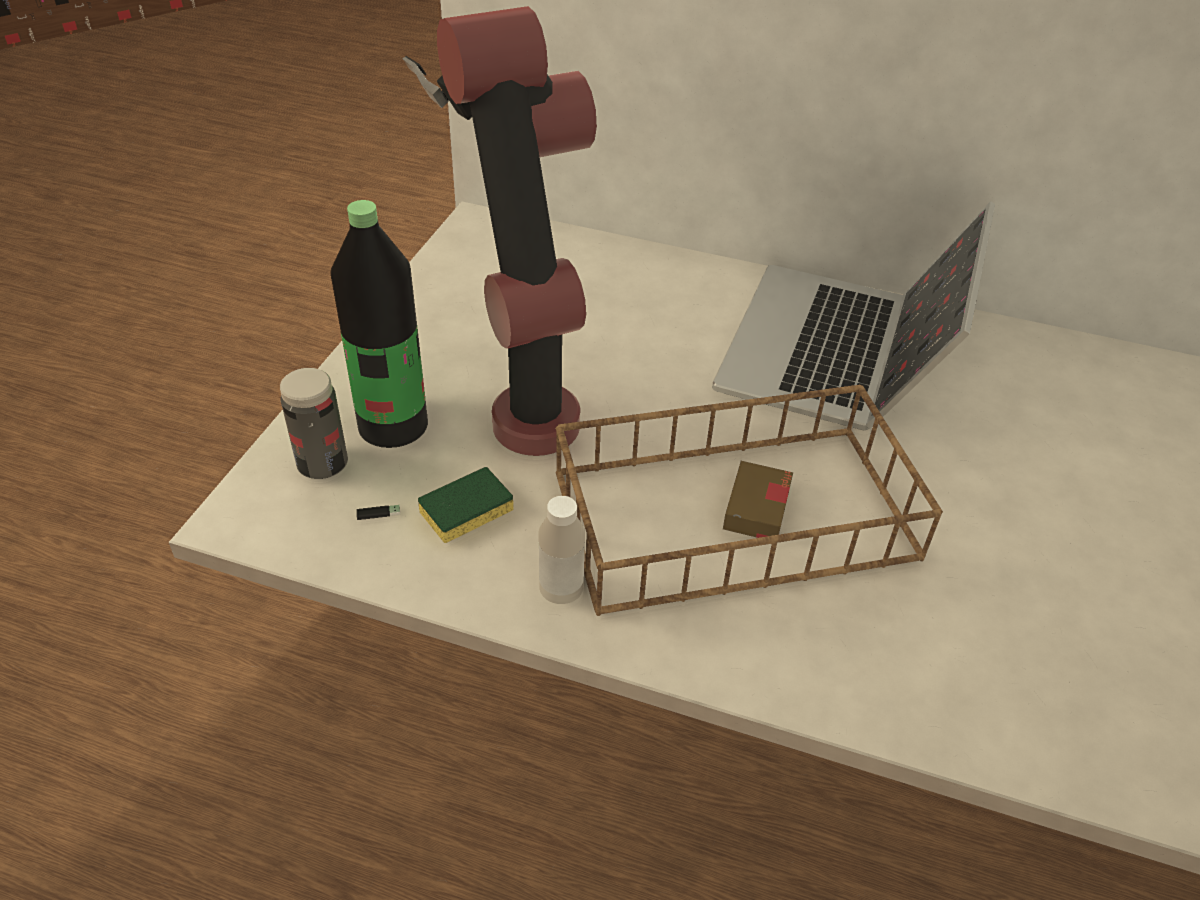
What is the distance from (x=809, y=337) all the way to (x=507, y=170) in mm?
546

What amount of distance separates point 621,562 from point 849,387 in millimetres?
402

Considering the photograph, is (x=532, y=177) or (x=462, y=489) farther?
(x=462, y=489)

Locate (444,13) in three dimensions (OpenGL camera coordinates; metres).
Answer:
(-0.226, 0.634, -1.491)

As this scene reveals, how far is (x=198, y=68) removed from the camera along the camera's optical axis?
345.4 centimetres

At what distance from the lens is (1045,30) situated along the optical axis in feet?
4.102

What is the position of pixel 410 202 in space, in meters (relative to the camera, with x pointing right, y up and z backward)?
(-0.531, 0.694, -2.877)

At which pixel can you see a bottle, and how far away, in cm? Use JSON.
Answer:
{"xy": [379, 332], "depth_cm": 115.1}

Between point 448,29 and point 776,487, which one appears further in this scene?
point 776,487

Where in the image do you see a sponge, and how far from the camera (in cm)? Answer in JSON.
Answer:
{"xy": [465, 504], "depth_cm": 117.4}

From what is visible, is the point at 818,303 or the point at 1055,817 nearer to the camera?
the point at 1055,817

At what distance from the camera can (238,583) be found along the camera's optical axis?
6.207 feet

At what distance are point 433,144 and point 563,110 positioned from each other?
84.55 inches

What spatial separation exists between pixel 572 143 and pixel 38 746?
129.4 centimetres

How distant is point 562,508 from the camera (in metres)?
1.034

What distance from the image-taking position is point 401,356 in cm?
118.7

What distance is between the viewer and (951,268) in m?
1.370

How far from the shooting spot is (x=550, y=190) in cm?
163.1

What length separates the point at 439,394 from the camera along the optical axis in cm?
134.8
